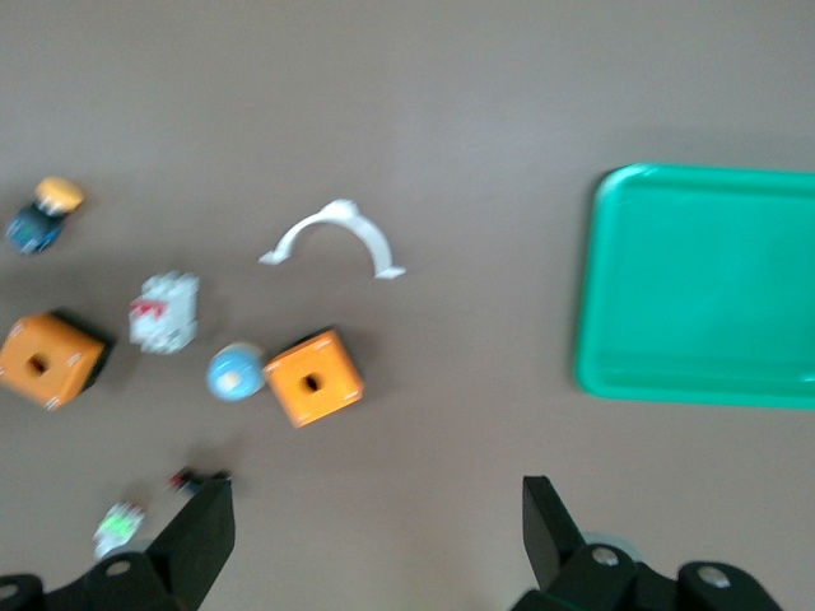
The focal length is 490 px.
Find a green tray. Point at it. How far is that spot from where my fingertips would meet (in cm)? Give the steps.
Where the fingertips would meet: at (378, 486), depth ≈ 16.4 cm
Green tray: at (701, 289), depth ≈ 56.8 cm
Forward = object depth - fingertip depth = 56.8 - 16.4 = 40.4 cm
Right of the fingertips ≈ 34.8 cm
Down from the fingertips ≈ -8.1 cm
Total distance = √(forward² + right² + down²) = √(40.4² + 34.8² + (-8.1)²) = 53.9 cm
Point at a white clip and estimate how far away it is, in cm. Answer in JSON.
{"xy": [340, 213], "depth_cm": 54.2}
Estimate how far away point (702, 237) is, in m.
0.556
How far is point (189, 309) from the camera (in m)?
0.561
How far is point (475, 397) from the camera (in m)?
0.602
